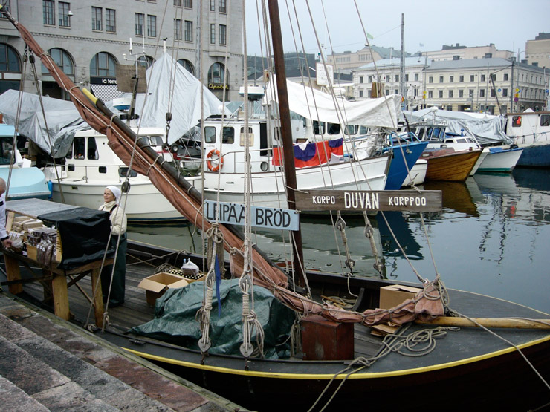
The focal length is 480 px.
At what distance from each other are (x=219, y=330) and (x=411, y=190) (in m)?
2.79

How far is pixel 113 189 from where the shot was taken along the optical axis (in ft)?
23.1

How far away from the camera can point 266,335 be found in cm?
568

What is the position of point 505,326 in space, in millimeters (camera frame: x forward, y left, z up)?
(5105, -2422, -1268)

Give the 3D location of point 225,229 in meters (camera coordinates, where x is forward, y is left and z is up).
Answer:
(6.64, 0.68, -0.33)

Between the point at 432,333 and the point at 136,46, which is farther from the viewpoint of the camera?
the point at 136,46

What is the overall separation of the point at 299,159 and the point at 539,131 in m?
31.9

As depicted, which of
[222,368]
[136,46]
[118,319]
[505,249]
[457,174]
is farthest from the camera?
[136,46]

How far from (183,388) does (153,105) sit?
20.2 m

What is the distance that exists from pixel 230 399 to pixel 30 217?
3907 millimetres

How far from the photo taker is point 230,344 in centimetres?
559

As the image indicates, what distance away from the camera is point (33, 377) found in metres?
4.29

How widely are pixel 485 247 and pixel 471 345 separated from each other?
12.0 m

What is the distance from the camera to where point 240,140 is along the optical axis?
19234 millimetres

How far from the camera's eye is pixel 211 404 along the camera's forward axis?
14.0 ft

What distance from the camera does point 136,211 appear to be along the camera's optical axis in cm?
1794

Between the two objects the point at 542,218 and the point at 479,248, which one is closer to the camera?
the point at 479,248

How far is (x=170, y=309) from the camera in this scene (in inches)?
243

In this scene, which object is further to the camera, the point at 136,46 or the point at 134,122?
the point at 136,46

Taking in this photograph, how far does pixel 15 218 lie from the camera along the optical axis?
7027mm

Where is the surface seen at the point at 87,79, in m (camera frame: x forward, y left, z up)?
(40.47, 15.66, 10.61)

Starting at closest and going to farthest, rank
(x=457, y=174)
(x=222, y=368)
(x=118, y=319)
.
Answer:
(x=222, y=368) → (x=118, y=319) → (x=457, y=174)

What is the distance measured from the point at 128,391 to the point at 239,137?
15581 millimetres
